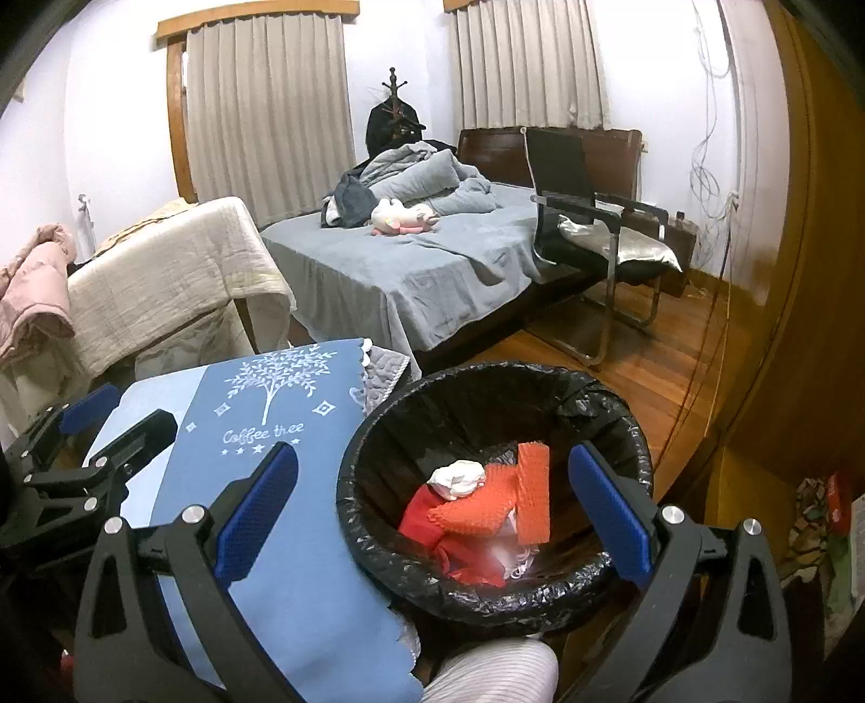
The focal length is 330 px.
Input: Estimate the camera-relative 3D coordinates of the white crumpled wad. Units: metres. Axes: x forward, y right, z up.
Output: (0.405, 0.030, -0.161)
